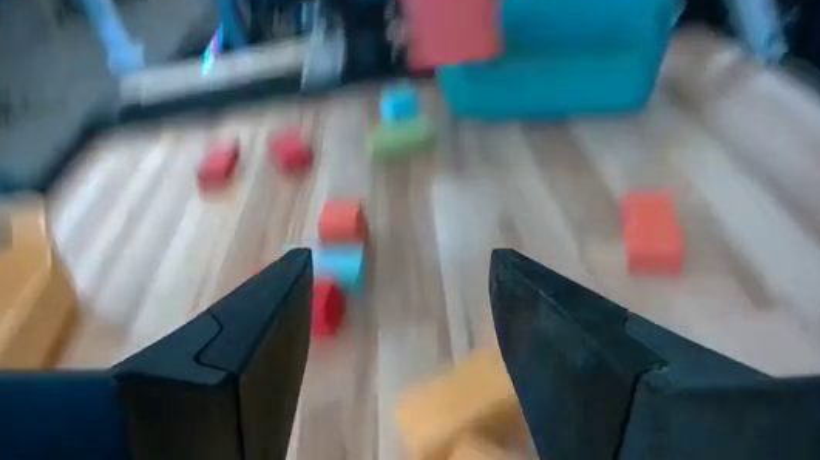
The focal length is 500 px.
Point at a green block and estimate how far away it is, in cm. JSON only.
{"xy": [397, 138], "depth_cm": 46.0}
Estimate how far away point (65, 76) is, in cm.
381.8
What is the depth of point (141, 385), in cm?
3.8
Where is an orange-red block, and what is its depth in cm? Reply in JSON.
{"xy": [652, 229], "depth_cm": 30.7}
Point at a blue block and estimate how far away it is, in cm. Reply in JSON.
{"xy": [397, 104], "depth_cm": 48.4}
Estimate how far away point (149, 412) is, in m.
0.039
